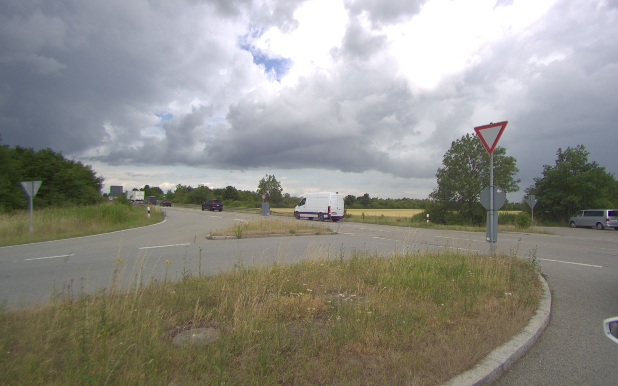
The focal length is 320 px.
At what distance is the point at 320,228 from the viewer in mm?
14623

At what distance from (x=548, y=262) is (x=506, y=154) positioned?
2503 cm

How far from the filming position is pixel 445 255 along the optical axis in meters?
6.89

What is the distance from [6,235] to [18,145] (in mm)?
24493

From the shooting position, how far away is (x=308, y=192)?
30781 millimetres

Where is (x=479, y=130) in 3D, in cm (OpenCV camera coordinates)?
(420, -157, 793)

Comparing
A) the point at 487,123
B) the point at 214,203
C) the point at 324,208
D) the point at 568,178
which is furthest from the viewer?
the point at 214,203

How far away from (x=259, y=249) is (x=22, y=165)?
3165cm

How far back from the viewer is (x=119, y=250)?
28.5 ft

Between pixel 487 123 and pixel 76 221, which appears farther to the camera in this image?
pixel 76 221

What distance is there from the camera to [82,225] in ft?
54.6

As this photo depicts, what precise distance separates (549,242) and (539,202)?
29.1 m

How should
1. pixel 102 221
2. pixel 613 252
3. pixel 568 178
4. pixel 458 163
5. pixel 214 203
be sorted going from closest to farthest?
1. pixel 613 252
2. pixel 102 221
3. pixel 458 163
4. pixel 568 178
5. pixel 214 203

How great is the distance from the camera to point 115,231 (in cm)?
1398

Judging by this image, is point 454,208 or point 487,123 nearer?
point 487,123

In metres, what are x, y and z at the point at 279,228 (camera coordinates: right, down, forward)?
(-1.37, 1.37, 13.57)

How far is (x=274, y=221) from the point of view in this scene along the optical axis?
15.5 metres

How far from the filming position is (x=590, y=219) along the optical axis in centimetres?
3243

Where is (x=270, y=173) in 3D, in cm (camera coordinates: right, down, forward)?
(-726, -375, 5665)

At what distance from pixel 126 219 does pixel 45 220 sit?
5.40 metres

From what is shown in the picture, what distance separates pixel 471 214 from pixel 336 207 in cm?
1314

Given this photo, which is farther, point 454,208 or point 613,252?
point 454,208

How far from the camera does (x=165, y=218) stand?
23079 mm
